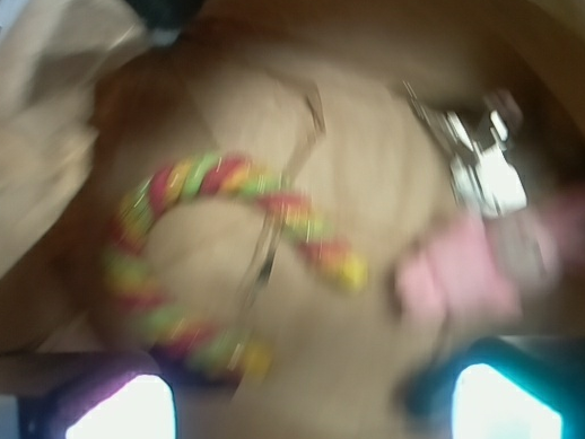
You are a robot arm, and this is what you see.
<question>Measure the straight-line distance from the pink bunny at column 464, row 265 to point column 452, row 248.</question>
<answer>10 mm.</answer>
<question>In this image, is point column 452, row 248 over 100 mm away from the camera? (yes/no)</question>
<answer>Yes.</answer>
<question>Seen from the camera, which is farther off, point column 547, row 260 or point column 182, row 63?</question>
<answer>Point column 182, row 63.</answer>
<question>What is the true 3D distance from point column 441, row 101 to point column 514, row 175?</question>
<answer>53 mm.</answer>
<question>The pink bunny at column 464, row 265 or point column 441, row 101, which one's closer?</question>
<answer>The pink bunny at column 464, row 265.</answer>
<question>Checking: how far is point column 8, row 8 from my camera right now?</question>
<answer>221 mm.</answer>
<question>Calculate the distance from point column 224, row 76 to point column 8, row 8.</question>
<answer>159 mm.</answer>
